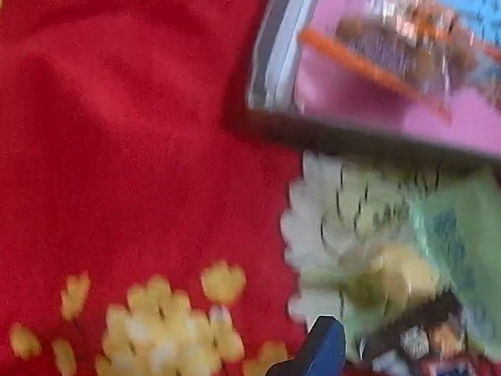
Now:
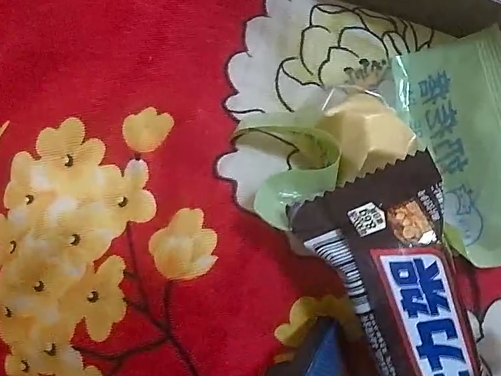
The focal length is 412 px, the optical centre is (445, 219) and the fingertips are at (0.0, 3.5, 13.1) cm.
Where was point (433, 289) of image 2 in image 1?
out of view
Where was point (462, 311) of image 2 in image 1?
out of view
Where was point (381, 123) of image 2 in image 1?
[414, 269]
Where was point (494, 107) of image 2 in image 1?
[492, 238]
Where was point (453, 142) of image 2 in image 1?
[464, 267]
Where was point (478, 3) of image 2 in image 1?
[471, 156]
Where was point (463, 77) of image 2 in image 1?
[466, 216]
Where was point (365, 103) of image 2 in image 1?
[398, 253]
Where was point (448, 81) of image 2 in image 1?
[456, 221]
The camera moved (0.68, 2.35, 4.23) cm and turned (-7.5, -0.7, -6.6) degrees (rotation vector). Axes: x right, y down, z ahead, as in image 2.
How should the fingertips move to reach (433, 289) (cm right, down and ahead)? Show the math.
Match in image 1: out of view, so can't triangulate
Estimated depth ~ 10.5 cm
Right of the camera = (x - centre x) * depth / focal length = (433 - 445) * 10.5 / 412 = -0.3 cm
Down from the camera = (y - centre y) * depth / focal length = (289 - 219) * 10.5 / 412 = 1.8 cm
From the fingertips = (right, down, depth) - fingertips = (-0.3, 1.8, 10.5) - (0.0, 3.5, 13.1) = (-0.3, -1.7, -2.6) cm
Would closing now pinch that exact spot? no
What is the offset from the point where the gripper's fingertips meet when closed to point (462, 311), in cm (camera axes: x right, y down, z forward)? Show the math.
Match in image 1: out of view, so can't triangulate
Estimated depth ~ 11.1 cm
Right of the camera = (x - centre x) * depth / focal length = (462 - 445) * 11.1 / 412 = 0.5 cm
Down from the camera = (y - centre y) * depth / focal length = (311 - 219) * 11.1 / 412 = 2.5 cm
From the fingertips = (right, down, depth) - fingertips = (0.5, 2.5, 11.1) - (0.0, 3.5, 13.1) = (0.5, -1.0, -2.0) cm
Would closing now pinch that exact spot? maybe
